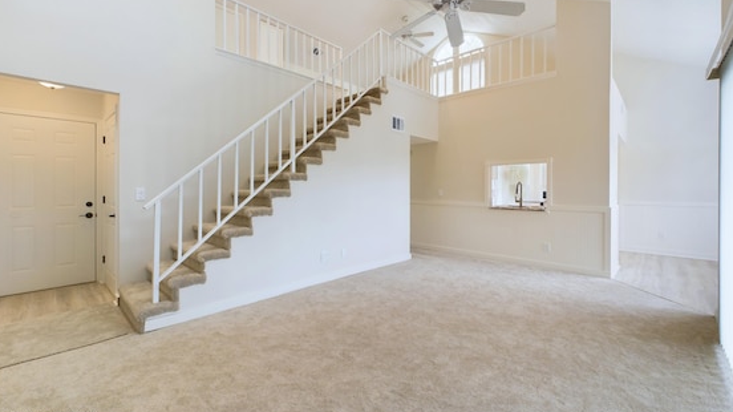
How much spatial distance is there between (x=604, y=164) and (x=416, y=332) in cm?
380

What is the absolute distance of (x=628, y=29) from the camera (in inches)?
210

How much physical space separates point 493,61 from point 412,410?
7253mm

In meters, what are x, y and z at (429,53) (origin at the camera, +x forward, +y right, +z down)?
(8.52, 1.59, -3.84)

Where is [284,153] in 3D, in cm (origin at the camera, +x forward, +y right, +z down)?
(459, -111, -71)

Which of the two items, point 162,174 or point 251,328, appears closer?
point 251,328

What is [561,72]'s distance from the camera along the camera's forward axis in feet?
16.4

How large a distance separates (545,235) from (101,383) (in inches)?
212

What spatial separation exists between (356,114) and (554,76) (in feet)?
9.91

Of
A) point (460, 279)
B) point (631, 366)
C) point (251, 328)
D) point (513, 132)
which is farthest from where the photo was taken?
point (513, 132)

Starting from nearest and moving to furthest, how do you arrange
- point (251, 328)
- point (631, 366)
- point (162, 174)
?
point (631, 366), point (251, 328), point (162, 174)

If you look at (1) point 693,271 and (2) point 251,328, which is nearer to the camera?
(2) point 251,328

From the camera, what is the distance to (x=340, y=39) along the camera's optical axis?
21.6 ft

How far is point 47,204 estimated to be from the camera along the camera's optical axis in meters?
3.91

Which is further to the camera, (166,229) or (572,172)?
(572,172)

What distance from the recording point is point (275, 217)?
147 inches

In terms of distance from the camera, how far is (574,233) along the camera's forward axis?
16.3 ft

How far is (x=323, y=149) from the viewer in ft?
13.9

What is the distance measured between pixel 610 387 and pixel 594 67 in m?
4.39

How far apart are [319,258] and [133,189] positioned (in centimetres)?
212

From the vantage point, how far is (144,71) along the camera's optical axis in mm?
3426

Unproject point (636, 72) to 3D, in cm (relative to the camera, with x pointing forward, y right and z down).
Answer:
(647, 514, -255)

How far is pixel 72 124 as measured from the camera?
4.06 meters
